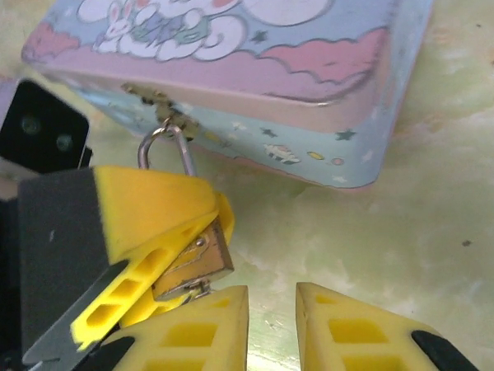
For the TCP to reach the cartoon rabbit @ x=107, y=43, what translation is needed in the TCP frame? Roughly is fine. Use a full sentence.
Relative to the jaws and in their own frame, the cartoon rabbit @ x=107, y=43 is 3 in left, 3 in up and 3 in forward.
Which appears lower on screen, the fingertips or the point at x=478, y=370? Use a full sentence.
In the photo, the point at x=478, y=370 appears lower than the fingertips.
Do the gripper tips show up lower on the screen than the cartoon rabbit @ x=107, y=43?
Yes.
